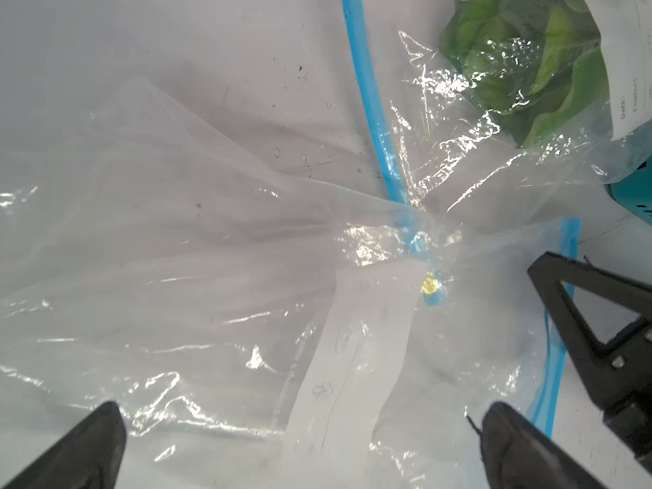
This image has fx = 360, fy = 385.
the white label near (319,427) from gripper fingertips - 5.4 in
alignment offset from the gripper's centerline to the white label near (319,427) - right 0.2 in, down 4.5 in
